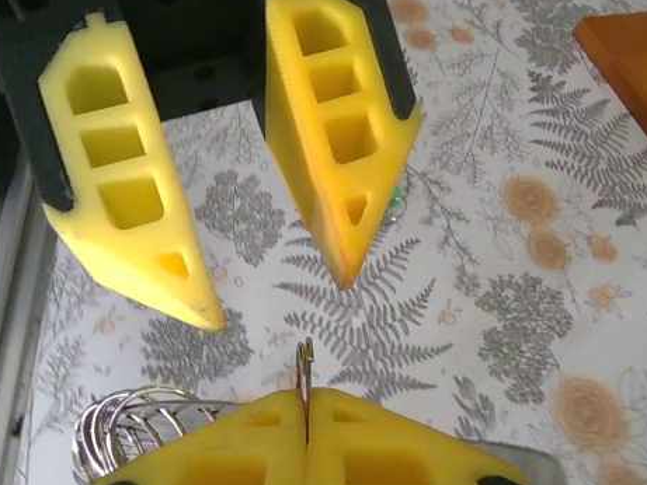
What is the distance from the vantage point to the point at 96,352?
307mm

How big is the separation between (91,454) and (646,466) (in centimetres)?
29.6

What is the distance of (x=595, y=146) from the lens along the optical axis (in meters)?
0.428

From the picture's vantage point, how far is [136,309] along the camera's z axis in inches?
12.69

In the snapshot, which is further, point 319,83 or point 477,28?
point 477,28

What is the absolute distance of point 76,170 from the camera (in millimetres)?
101

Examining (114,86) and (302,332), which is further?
(302,332)

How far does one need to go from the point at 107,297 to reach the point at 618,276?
32.7cm

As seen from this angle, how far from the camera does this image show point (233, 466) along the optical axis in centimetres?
7.4

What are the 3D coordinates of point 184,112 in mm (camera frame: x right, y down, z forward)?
(-42, -39, 162)

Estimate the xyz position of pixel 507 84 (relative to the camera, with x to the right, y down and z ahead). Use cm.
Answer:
(15.2, -13.1, 45.2)

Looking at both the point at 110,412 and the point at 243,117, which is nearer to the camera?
the point at 110,412

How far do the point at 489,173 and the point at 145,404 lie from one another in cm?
27.8

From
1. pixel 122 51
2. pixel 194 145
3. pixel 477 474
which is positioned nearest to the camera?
pixel 477 474

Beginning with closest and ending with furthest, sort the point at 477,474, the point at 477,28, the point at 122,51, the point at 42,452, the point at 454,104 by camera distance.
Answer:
the point at 477,474 → the point at 122,51 → the point at 42,452 → the point at 454,104 → the point at 477,28

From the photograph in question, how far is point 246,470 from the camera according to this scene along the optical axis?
0.074m

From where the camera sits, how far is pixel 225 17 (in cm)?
14.1

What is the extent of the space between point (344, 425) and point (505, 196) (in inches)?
13.61

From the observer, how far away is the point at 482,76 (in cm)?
45.4

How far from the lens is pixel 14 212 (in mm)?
346

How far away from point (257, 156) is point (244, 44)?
0.783 feet

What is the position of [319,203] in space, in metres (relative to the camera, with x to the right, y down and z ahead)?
(-0.001, -0.008, 0.119)

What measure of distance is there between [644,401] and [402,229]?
0.173 metres
